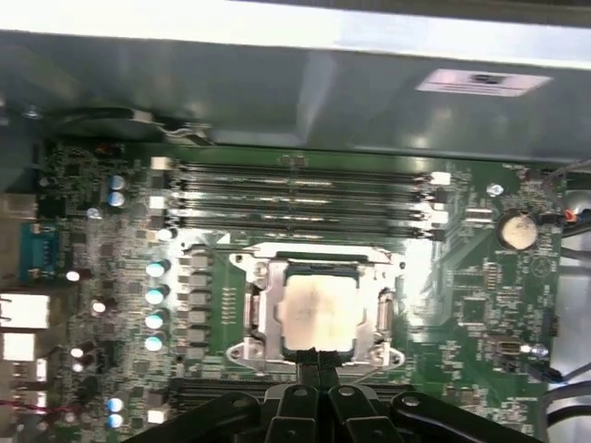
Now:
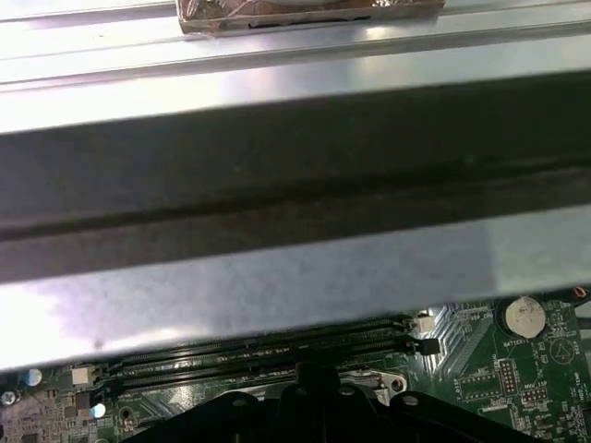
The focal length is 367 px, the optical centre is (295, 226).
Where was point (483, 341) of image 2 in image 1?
[479, 245]
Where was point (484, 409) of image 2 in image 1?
[465, 297]
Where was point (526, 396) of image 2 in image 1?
[502, 295]
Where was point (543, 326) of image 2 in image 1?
[532, 243]
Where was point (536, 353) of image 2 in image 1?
[519, 264]
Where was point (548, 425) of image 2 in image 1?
[513, 320]
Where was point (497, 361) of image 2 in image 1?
[486, 263]
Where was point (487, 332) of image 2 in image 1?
[484, 240]
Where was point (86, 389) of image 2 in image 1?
[157, 215]
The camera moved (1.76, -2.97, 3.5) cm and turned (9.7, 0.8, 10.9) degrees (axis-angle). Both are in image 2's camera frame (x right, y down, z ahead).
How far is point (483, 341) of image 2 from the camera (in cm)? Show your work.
Same point in image 1: (479, 245)
Lens distortion: small
Corrected for the turn = (479, 245) rotated by (-9.7, -0.8, -10.9) degrees = (482, 272)
Parallax in y = 272 - 341 = -69 px
Pixels from centre = 272 - 226 = 46 px
Depth = (focal length * move down - pixels from centre * move ahead) / parallax = (367 * (-2.97) - 46 * 3.5) / (-69) = (-1089.99 - 161) / (-69) = -1250.99 / (-69) = 18.1 cm
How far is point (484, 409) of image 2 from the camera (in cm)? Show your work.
Same point in image 1: (465, 297)
Lens distortion: small
Corrected for the turn = (465, 297) rotated by (-9.7, -0.8, -10.9) degrees = (482, 328)
Parallax in y = 328 - 409 = -81 px
Pixels from centre = 328 - 226 = 102 px
Depth = (focal length * move down - pixels from centre * move ahead) / parallax = (367 * (-2.97) - 102 * 3.5) / (-81) = (-1089.99 - 357) / (-81) = -1446.99 / (-81) = 17.9 cm
